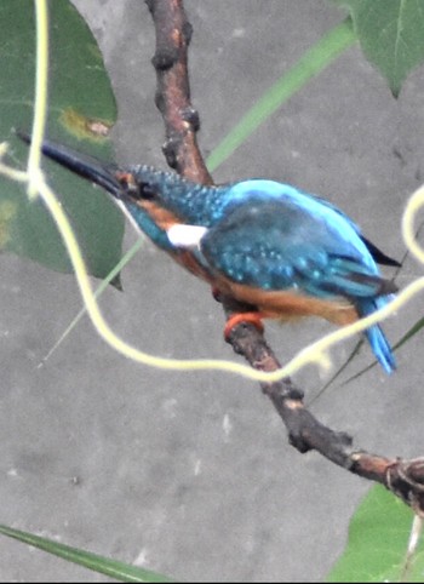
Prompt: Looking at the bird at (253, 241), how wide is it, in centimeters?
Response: 5.6 cm

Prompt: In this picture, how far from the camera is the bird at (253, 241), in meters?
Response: 0.531 m

